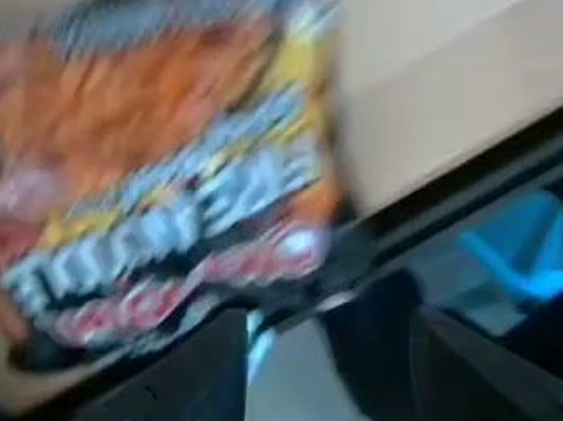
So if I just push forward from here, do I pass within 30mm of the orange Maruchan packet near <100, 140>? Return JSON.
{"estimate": false}
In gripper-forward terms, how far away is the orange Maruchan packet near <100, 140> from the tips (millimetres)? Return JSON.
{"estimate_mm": 50}
